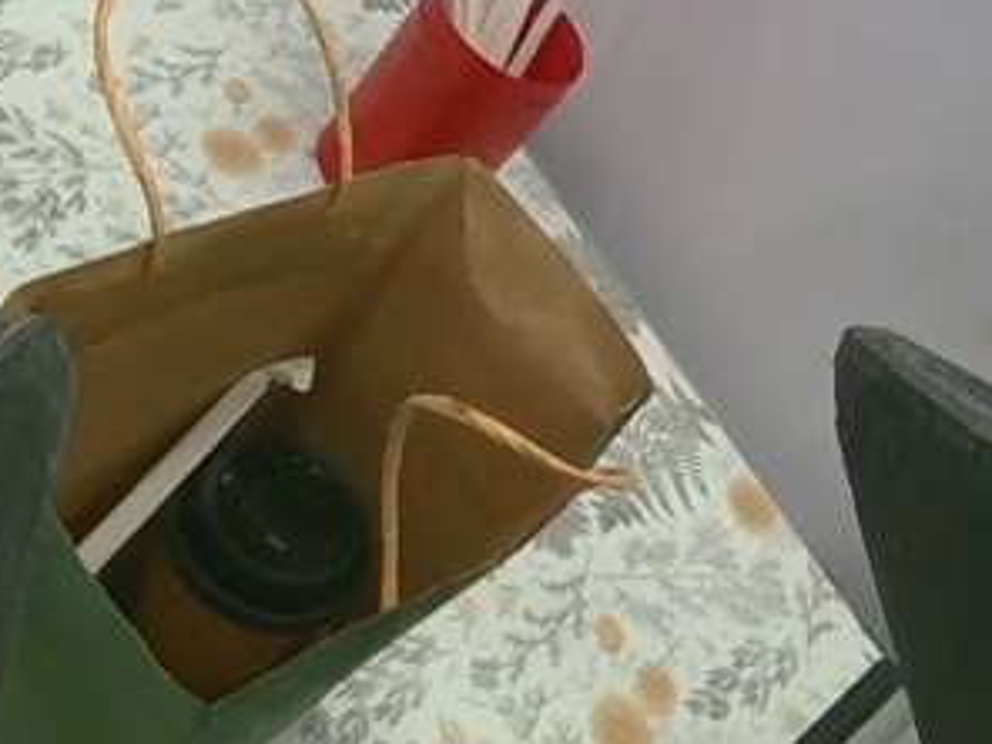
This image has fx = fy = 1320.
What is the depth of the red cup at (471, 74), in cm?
81.7
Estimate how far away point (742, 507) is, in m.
0.866
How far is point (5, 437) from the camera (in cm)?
13.1
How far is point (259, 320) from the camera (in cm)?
49.1
